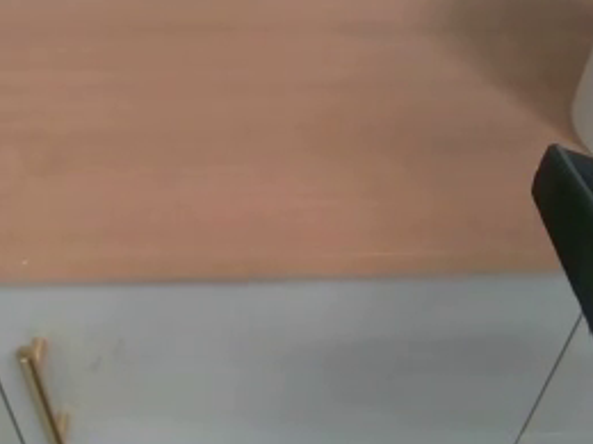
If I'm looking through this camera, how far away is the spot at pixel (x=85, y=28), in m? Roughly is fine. approximately 0.57 metres
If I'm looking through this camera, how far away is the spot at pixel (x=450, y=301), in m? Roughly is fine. approximately 0.47 metres
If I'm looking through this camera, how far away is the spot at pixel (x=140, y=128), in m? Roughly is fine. approximately 0.49 metres
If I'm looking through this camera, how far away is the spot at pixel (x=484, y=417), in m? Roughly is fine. approximately 0.60 metres
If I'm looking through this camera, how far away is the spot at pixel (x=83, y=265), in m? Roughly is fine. approximately 0.40 metres
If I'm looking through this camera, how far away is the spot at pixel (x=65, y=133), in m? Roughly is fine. approximately 0.48 metres
